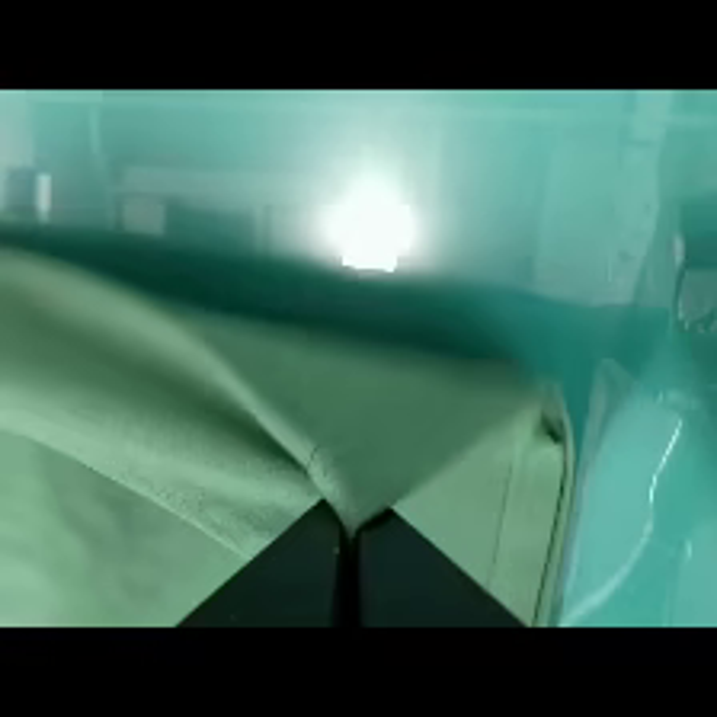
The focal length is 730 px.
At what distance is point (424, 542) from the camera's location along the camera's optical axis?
0.134 m

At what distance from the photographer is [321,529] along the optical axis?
0.140 metres

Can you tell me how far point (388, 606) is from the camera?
0.115 metres

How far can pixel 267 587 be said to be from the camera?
11.6 centimetres

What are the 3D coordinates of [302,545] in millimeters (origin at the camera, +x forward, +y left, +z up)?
(132, 2, -27)

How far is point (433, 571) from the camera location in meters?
0.120

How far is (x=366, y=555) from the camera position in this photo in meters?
0.134

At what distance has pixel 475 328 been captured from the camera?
0.934 feet

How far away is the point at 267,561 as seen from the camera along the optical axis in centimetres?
12.6

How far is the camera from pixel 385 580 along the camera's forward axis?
0.120 m

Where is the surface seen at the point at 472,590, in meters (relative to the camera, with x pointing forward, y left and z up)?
(0.114, -0.025, -0.030)
